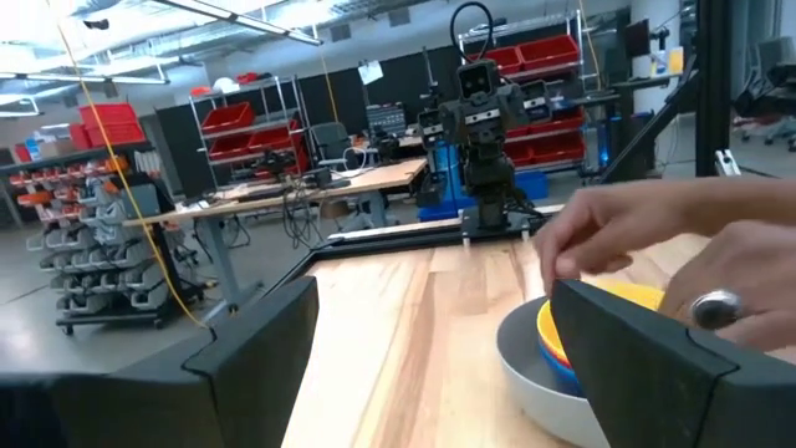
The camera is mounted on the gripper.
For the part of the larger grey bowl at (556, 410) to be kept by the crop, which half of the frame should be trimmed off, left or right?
Left

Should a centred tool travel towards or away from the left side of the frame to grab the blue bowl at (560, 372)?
Away from

